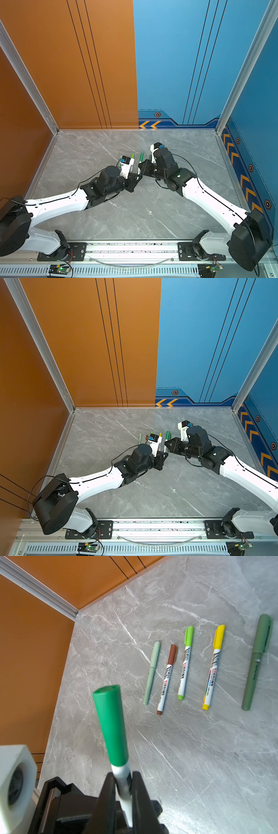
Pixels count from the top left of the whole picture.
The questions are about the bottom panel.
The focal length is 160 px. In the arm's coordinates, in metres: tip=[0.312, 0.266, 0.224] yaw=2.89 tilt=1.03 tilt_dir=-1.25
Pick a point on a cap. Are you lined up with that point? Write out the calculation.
Cap: at (111, 725)
Going straight down, the gripper lands at: (215, 763)
Offset right in the picture ≈ 0.018 m (measured parallel to the ground, though from here the point appears left of the landing spot)
Offset up in the picture ≈ 0.026 m
Picture right, in the arm's axes = (cos(yaw), sin(yaw)) = (cos(2.89), sin(2.89)) = (-0.969, 0.249)
Picture up, in the arm's axes = (-sin(yaw), cos(yaw)) = (-0.249, -0.969)
Move = offset right × picture right + offset up × picture up = 0.018 × (-0.969, 0.249) + 0.026 × (-0.249, -0.969) = (-0.024, -0.021) m
New position = tip + move = (0.312, 0.266) + (-0.024, -0.021) = (0.288, 0.245) m
Distance to move = √((-0.024)² + (-0.021)²) = 0.032 m
Lined up (within 0.02 m)? 0.032 ≥ 0.02, so no
